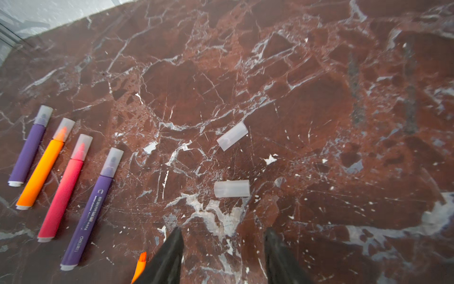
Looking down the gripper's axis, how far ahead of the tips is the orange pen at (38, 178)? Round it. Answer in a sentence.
Only counting the approach direction, the orange pen at (38, 178) is forward of the fingertip plane by 13 centimetres.
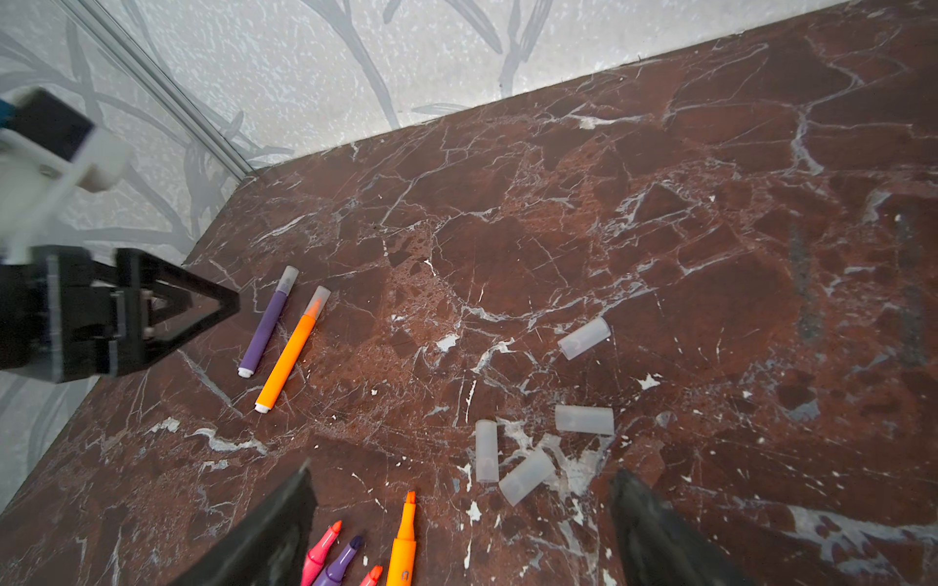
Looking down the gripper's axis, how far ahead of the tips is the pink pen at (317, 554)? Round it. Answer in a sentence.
Only counting the approach direction, the pink pen at (317, 554) is forward of the fingertip plane by 7 centimetres.
